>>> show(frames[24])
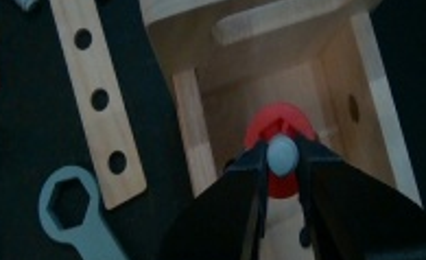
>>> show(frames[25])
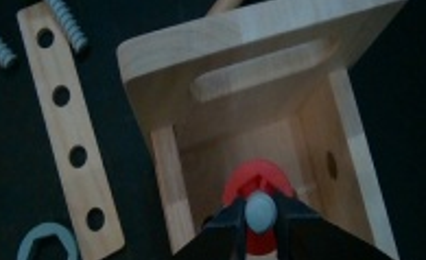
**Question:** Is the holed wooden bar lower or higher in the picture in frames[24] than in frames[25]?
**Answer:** higher

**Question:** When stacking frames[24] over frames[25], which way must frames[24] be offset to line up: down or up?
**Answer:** down

